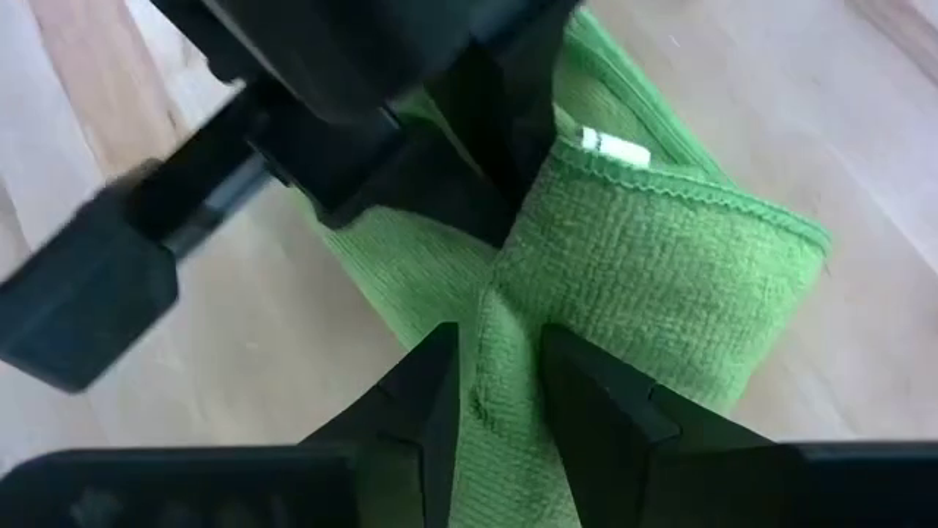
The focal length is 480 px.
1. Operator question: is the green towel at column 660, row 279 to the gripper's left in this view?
No.
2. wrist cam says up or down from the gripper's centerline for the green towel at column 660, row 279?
up
